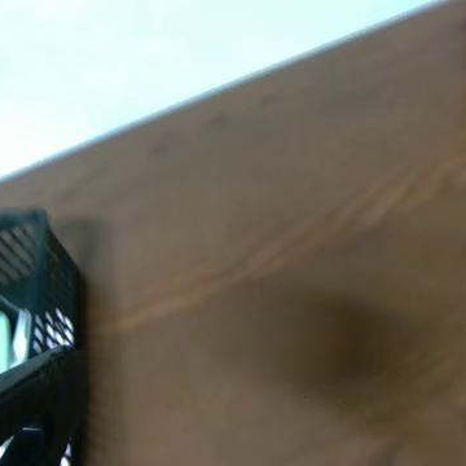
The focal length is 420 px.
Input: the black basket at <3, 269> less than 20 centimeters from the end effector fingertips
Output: No.
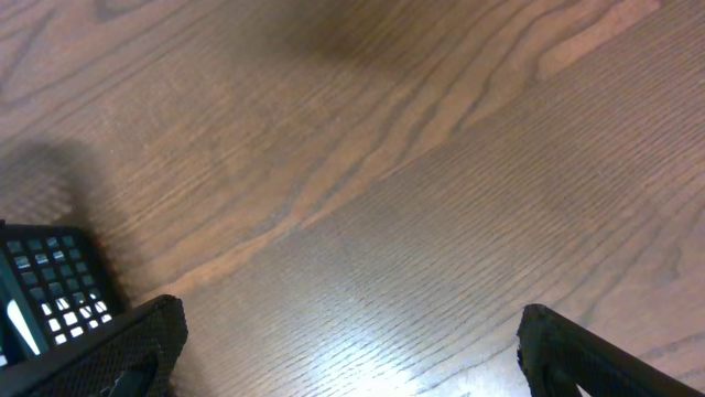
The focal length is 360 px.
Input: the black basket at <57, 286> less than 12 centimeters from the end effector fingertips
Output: No.
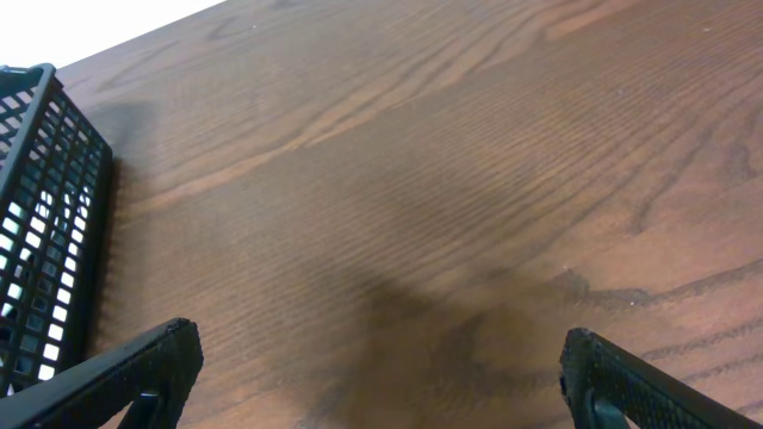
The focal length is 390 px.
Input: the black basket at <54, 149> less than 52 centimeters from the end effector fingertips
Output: Yes.
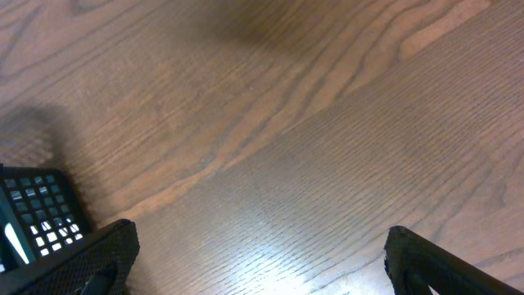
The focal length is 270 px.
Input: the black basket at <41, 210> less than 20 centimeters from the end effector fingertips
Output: No.
